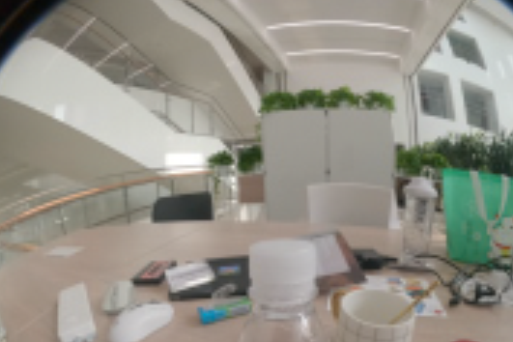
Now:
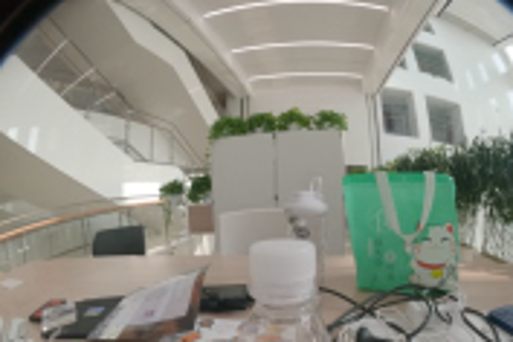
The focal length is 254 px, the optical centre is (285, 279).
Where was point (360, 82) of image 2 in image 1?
[398, 62]
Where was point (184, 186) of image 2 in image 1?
[232, 157]
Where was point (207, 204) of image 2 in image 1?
[258, 175]
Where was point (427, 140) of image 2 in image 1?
[464, 124]
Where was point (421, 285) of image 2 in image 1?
[496, 260]
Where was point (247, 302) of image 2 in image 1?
[383, 263]
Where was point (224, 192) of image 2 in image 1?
[277, 164]
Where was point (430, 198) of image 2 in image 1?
[504, 196]
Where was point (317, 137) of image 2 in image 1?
[368, 116]
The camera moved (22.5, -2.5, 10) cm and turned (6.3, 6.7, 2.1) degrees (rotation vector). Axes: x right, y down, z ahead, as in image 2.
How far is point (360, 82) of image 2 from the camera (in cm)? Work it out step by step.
In image 1: (398, 62)
Lens distortion: too large to triangulate
Estimated depth ≈ 541.0 cm
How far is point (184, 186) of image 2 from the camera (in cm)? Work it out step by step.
In image 1: (232, 157)
Lens distortion: too large to triangulate
Estimated depth ≈ 295.6 cm
